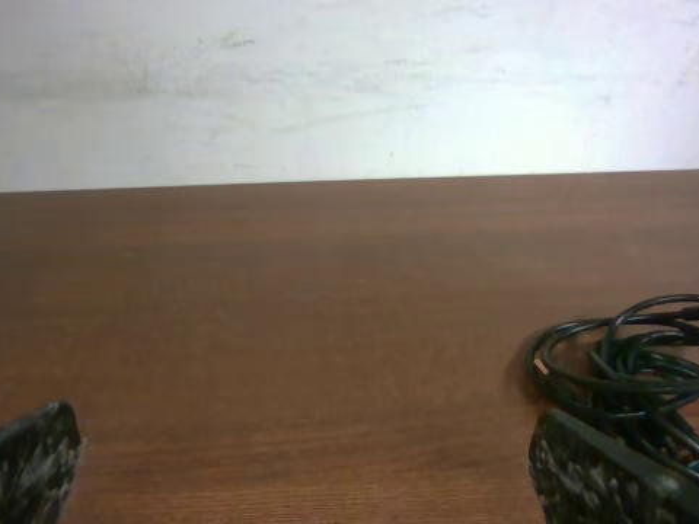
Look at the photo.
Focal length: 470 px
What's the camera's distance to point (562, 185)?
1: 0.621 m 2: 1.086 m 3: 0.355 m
1
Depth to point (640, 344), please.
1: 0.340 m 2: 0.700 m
1
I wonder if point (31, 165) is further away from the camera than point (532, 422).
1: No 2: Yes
2
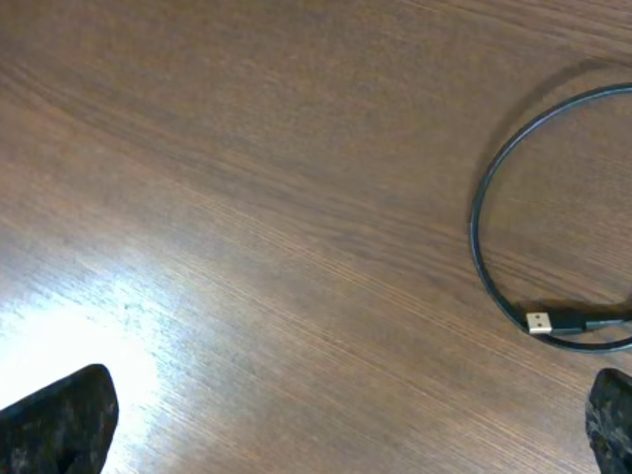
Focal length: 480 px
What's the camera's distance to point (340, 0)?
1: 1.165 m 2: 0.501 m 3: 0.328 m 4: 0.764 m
3
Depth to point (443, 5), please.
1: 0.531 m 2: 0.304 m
2
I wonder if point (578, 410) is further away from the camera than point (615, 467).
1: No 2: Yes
2
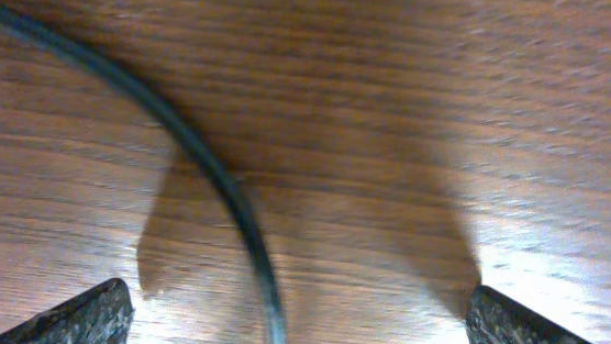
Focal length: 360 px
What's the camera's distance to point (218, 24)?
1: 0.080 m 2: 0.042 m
1
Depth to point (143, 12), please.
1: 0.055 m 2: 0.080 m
2
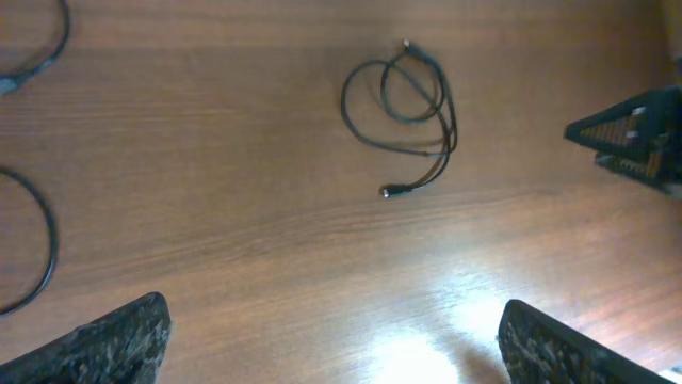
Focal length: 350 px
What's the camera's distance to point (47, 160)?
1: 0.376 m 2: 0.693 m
1
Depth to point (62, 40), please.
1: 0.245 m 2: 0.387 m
2
